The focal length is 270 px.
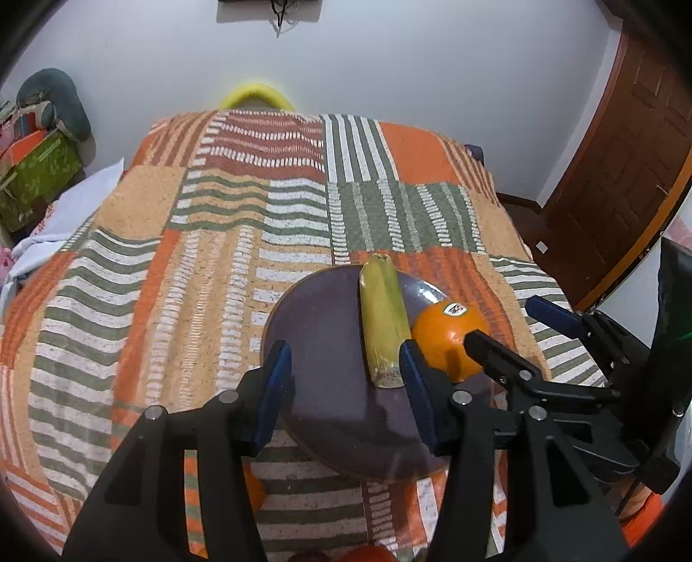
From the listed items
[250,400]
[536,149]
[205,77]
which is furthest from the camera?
[536,149]

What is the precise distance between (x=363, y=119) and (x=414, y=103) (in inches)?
33.89

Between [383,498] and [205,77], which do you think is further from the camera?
[205,77]

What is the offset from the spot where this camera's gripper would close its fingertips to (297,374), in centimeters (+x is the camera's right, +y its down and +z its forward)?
(-3.5, 3.3, 4.7)

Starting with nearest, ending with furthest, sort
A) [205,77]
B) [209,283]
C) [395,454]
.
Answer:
[395,454]
[209,283]
[205,77]

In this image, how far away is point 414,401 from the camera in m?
0.085

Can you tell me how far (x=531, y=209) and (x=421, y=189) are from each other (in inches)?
80.37

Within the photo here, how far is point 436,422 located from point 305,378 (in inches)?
5.04

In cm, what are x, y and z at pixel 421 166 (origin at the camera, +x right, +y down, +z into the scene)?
(12.0, -18.2, 39.3)

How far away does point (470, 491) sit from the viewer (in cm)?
4.0

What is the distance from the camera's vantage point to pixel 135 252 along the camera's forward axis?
21.6 centimetres

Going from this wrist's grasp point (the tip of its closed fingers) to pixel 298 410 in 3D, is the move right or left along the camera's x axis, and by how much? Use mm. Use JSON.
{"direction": "left", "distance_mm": 32}

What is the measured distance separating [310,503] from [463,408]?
0.142 m

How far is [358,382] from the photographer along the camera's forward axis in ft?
0.628

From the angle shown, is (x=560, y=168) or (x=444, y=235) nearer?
(x=444, y=235)

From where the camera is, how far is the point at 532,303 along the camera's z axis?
0.176 m

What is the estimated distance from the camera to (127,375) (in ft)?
0.464

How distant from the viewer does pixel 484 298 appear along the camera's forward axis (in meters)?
0.276

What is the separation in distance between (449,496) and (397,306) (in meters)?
0.167

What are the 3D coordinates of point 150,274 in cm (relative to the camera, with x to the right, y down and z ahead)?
(-18.6, -0.4, 20.1)

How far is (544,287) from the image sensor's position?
1.008 feet

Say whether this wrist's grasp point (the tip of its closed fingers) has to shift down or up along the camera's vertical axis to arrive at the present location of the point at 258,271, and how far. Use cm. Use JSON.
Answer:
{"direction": "up", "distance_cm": 4.2}

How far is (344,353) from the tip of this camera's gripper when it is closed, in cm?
7.7

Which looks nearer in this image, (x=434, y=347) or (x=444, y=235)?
(x=434, y=347)

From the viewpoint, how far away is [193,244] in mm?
244

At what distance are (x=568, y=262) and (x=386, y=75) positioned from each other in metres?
1.717

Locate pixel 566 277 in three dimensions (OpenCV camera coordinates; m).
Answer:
(1.462, -0.011, 1.332)
